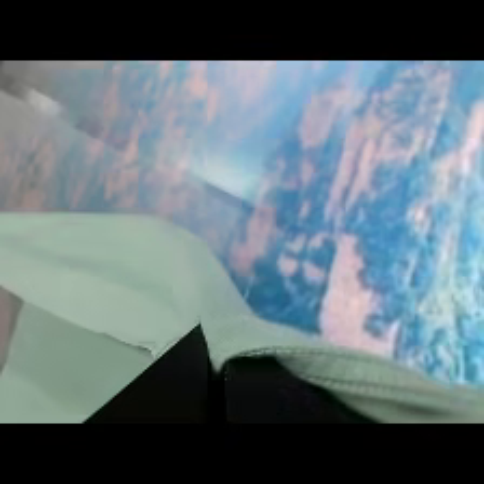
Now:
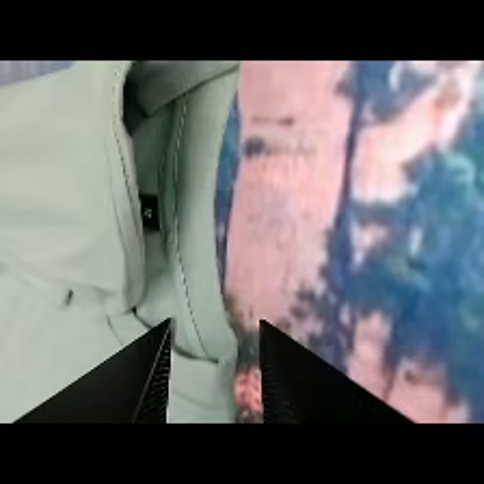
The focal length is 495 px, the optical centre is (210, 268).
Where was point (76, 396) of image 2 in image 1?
on the gripper
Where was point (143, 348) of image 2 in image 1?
on the gripper
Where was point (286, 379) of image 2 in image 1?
on the gripper
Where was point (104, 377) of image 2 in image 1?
on the gripper
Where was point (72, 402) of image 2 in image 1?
on the gripper
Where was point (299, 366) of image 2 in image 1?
on the gripper
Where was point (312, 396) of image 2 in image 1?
on the gripper
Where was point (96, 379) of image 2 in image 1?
on the gripper
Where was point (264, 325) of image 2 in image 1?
on the gripper
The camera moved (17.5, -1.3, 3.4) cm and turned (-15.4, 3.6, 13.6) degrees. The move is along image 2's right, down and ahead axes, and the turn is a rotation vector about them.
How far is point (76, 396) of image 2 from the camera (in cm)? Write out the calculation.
Match in image 1: it moves with the camera, so can't triangulate
Estimated depth ~ 13.0 cm
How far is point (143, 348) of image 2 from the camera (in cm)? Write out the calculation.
Match in image 1: it moves with the camera, so can't triangulate
Estimated depth ~ 16.4 cm
